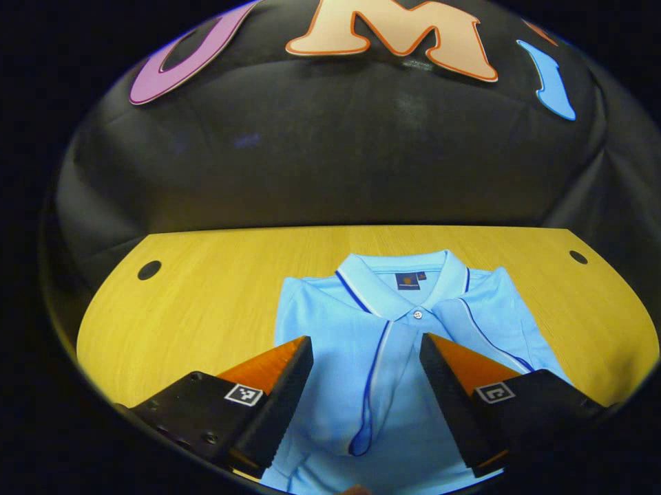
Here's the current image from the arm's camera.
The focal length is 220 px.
Find a wooden table and give the pixel. It may not be in the frame, in which case answer "unknown".
Answer: (201, 309)
